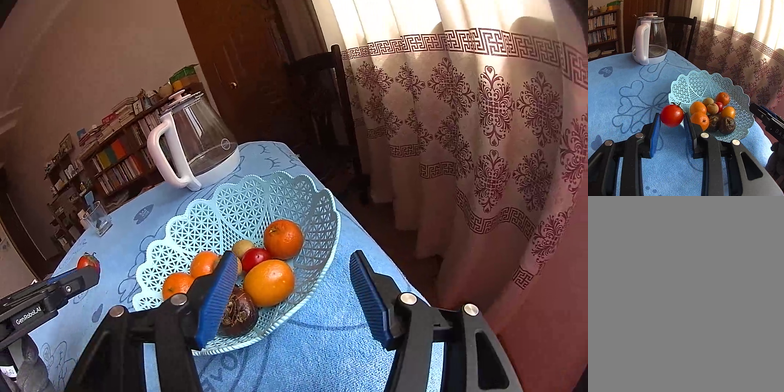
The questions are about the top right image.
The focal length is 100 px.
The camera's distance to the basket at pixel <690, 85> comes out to 28.6 cm.
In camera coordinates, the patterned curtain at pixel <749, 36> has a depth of 52.6 cm.
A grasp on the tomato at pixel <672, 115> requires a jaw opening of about 2.6 cm.
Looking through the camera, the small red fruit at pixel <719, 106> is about 23.4 cm away.
